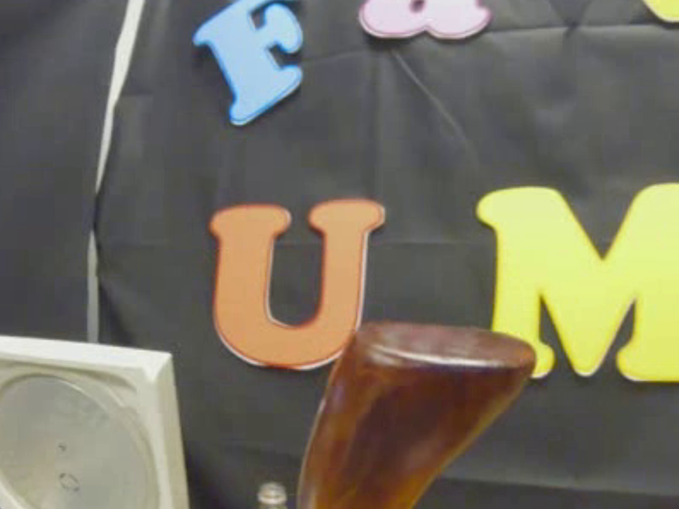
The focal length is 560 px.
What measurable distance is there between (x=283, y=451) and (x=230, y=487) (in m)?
0.134

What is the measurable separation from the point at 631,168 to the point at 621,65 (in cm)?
19.8

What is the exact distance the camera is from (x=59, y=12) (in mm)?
1053

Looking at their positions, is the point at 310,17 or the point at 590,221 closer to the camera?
the point at 590,221

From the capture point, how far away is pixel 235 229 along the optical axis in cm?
92.9

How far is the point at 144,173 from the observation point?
1091 mm

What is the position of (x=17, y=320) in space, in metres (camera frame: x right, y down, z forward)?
(-0.629, 0.134, 0.938)

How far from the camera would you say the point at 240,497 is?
81.7 cm

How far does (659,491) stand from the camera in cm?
57.1

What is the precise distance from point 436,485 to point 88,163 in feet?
3.300

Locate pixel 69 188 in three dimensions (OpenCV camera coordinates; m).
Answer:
(-0.569, -0.168, 1.061)

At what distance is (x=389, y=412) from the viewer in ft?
0.279

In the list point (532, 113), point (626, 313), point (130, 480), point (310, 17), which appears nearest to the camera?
point (130, 480)

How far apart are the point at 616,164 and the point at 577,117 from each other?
10.5 cm

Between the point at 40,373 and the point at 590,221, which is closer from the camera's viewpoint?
the point at 40,373

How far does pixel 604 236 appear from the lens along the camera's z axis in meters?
0.700

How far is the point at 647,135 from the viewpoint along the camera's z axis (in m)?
0.693

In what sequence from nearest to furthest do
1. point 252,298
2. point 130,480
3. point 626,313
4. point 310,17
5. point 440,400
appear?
point 440,400, point 130,480, point 626,313, point 252,298, point 310,17

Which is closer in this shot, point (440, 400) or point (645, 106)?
point (440, 400)

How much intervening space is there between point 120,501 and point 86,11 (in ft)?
4.064

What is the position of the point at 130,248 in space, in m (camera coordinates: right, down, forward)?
(-0.421, -0.019, 1.057)

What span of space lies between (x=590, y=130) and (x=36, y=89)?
3.521ft

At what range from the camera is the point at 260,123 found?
997 mm
